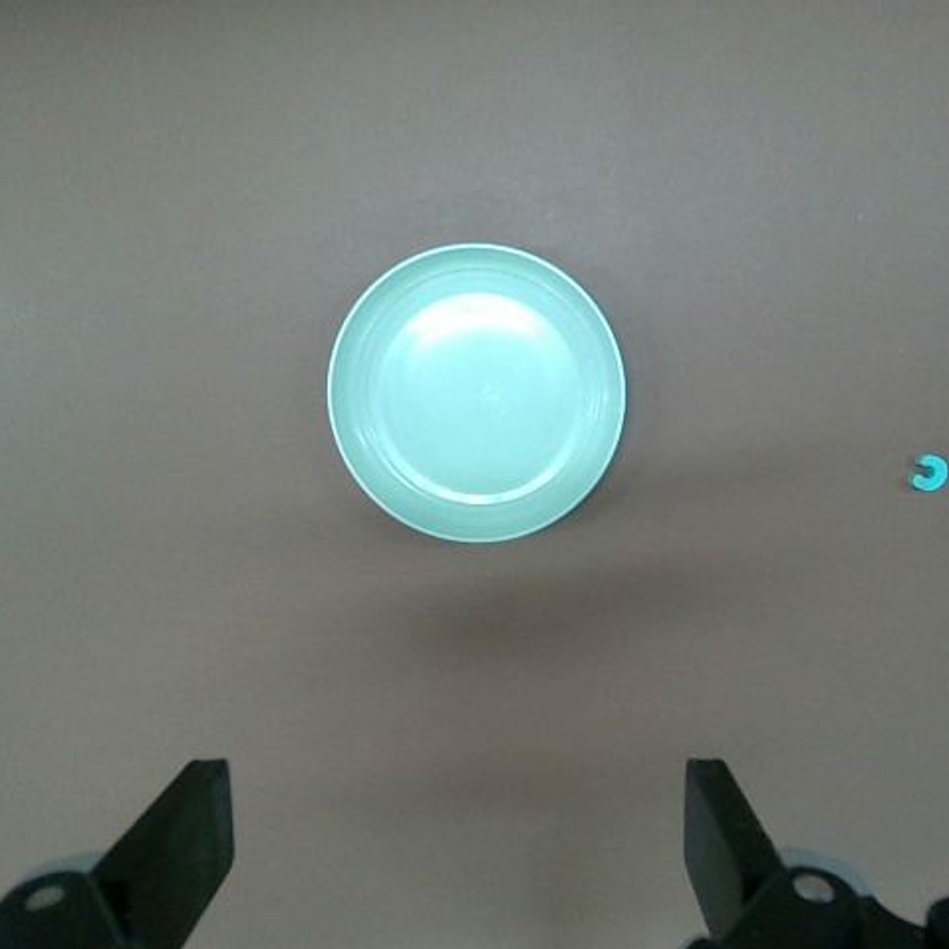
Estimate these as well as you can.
**Is the gripper lined up with the mint green plate @ (x=477, y=378) to within 0.05 meters?**
no

**Give me the depth of the mint green plate @ (x=477, y=378). Report lengths in m. Roughly is fine. Just the number.**
0.52

